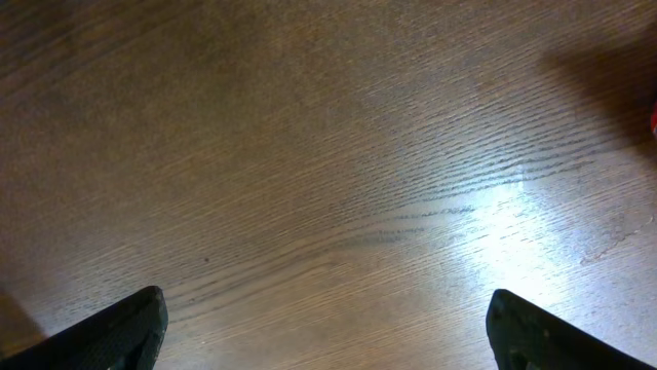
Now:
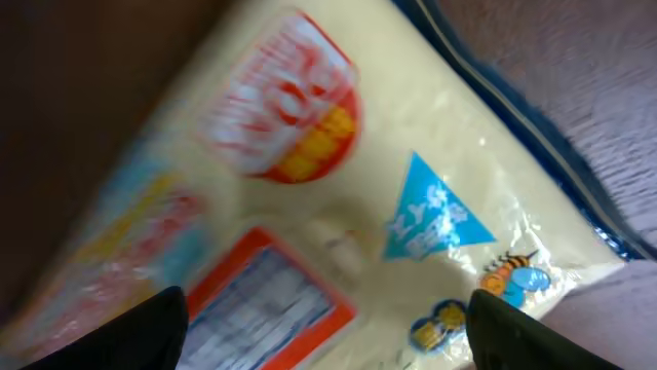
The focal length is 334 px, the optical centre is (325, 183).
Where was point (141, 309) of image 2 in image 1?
on the gripper
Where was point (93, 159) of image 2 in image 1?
out of view
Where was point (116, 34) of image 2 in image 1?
out of view
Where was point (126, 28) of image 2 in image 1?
out of view
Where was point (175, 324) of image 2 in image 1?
on the gripper
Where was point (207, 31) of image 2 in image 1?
out of view
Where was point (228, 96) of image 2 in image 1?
out of view
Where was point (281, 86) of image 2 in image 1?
out of view
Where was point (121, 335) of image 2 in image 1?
on the gripper
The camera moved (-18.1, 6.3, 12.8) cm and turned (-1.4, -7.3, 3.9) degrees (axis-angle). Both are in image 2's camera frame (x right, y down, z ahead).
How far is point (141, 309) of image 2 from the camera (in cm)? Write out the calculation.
Match in image 1: it moves with the camera, so can't triangulate
Depth ≈ 7.6 cm
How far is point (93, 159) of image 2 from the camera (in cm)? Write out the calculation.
Match in image 1: out of view, so can't triangulate
Depth ≈ 12.0 cm
